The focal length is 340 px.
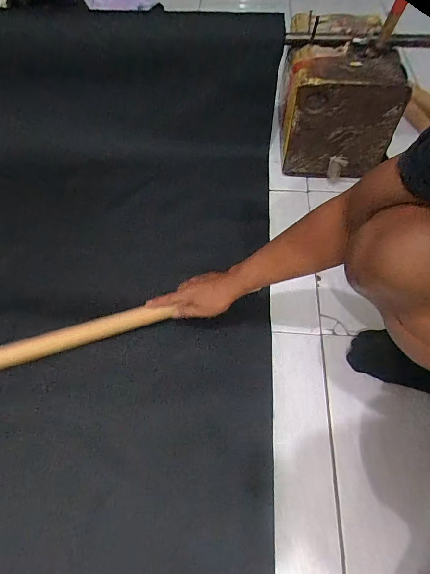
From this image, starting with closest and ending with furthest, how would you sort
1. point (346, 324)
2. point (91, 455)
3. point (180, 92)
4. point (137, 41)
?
1. point (91, 455)
2. point (346, 324)
3. point (137, 41)
4. point (180, 92)

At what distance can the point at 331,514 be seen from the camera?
1.674 feet

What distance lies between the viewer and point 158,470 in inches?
23.10

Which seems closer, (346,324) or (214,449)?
(214,449)

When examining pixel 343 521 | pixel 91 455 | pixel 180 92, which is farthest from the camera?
pixel 180 92

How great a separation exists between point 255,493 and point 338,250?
1.350 feet

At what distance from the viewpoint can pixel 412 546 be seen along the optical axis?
0.489 meters

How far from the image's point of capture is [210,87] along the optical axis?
3.048ft

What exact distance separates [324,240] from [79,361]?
0.470m

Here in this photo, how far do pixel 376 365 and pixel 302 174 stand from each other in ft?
1.672

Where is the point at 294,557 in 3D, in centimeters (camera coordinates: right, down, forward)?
(11.3, 38.2, 48.6)

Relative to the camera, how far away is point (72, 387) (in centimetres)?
61.5

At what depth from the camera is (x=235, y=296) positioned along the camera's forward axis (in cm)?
56.7

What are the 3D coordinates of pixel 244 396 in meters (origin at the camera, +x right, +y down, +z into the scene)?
(0.055, 0.206, 0.647)

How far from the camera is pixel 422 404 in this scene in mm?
581

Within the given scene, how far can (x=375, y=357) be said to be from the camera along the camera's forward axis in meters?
0.628

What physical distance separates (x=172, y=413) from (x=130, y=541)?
0.641 feet

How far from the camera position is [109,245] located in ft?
3.582

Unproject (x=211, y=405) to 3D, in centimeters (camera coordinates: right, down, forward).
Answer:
(-0.6, 22.1, 64.3)

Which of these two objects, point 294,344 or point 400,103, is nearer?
point 294,344

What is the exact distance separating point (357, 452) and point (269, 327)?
0.253 meters

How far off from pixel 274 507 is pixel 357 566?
0.428 feet

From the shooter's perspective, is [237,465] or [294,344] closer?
[237,465]
